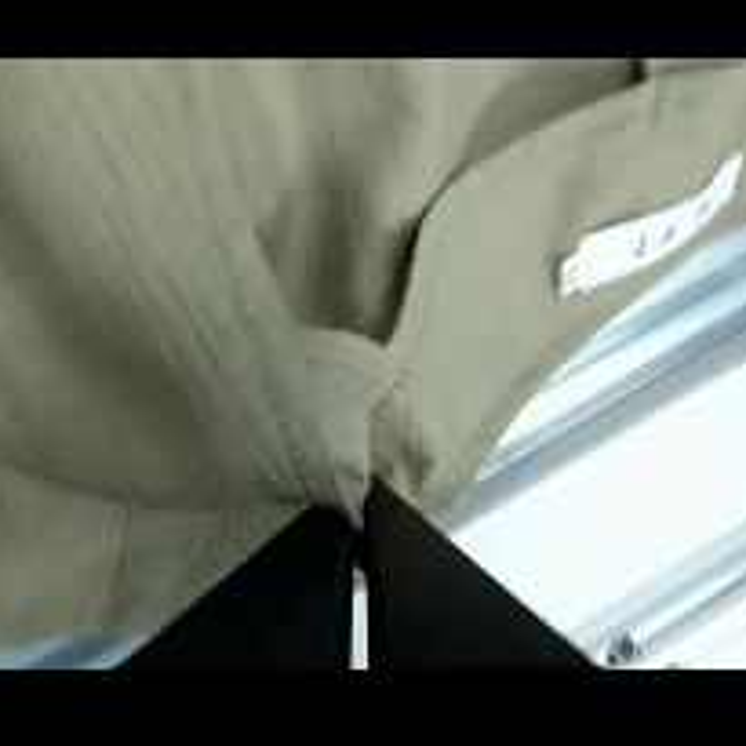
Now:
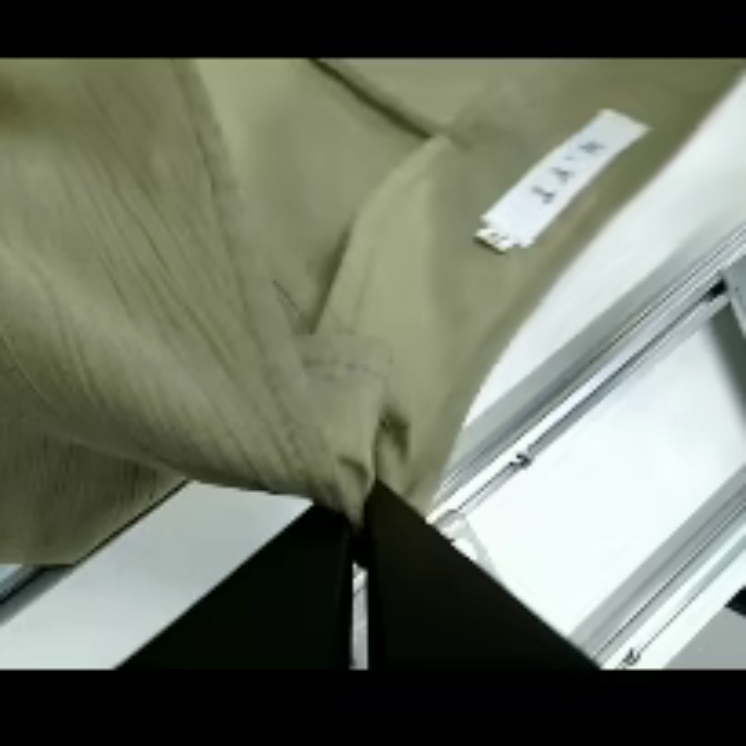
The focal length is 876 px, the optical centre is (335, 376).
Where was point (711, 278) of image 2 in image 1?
out of view
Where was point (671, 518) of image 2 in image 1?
out of view
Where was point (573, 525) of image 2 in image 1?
out of view
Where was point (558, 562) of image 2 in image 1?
out of view
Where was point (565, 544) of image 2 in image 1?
out of view
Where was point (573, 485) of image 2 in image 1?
out of view
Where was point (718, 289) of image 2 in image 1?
out of view
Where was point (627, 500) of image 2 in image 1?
out of view
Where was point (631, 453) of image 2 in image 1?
out of view
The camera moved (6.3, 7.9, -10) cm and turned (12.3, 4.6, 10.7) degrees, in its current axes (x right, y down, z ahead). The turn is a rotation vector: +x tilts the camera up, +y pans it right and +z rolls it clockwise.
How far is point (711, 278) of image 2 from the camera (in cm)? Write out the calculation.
Same point in image 1: out of view, so can't triangulate
Depth by eye ~ 40.5 cm
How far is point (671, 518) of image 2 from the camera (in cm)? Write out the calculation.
Same point in image 1: out of view, so can't triangulate
Depth by eye ~ 42.3 cm
